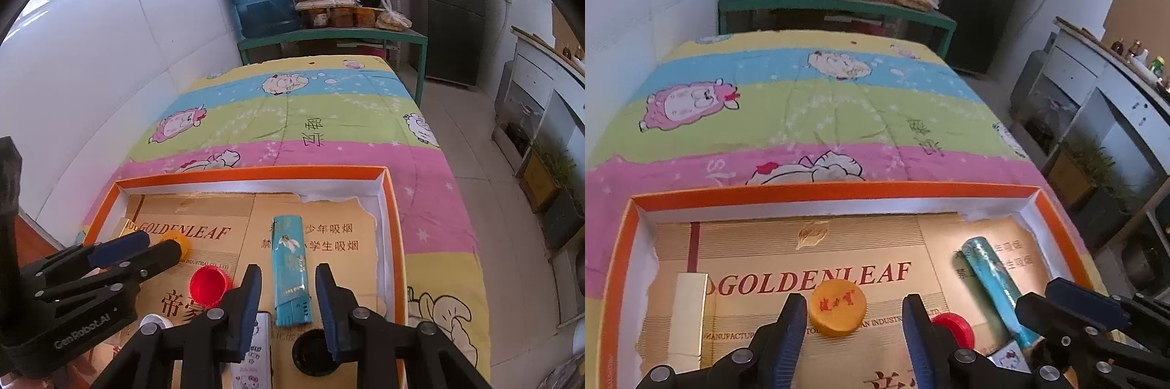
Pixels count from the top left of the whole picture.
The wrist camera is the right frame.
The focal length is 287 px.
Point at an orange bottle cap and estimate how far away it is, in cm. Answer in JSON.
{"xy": [836, 310], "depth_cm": 13.9}
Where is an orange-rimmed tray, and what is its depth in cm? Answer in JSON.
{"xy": [833, 190], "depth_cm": 16.6}
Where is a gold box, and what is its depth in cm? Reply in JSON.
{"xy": [688, 317], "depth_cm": 11.5}
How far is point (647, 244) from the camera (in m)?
0.143
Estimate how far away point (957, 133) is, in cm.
28.9
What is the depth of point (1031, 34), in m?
1.439
